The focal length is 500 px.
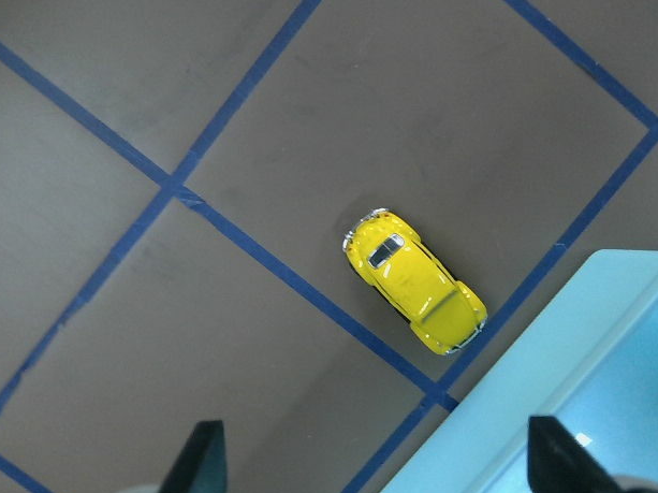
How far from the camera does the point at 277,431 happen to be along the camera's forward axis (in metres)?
0.365

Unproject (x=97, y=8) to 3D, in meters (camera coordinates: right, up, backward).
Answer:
(-0.153, 0.158, -0.332)

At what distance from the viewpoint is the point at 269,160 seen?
1.123 feet

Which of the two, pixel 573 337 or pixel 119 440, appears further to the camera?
pixel 119 440

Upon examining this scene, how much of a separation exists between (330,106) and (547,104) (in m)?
0.147

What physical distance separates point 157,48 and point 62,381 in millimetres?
244

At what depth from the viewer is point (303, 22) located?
332mm

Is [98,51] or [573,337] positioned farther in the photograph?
[98,51]

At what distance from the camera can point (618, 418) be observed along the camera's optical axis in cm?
35.9

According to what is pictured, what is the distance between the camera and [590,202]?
34.4cm

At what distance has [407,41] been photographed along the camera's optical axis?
33.2 centimetres

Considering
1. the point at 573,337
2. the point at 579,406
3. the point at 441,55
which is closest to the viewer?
the point at 573,337

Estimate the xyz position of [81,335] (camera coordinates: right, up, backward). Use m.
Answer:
(-0.177, -0.064, -0.358)

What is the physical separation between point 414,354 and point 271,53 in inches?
9.11

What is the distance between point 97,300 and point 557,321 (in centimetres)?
31.4

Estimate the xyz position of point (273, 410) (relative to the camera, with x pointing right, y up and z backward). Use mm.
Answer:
(-41, -120, -363)

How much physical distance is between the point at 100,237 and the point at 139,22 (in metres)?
0.147

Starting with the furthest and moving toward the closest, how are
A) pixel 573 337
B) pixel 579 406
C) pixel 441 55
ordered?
pixel 579 406
pixel 441 55
pixel 573 337

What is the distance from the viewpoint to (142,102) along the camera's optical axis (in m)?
0.338

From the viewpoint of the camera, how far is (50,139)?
34.2cm

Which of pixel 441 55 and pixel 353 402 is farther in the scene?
pixel 353 402

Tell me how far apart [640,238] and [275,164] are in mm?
260

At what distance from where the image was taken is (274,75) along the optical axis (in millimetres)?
336
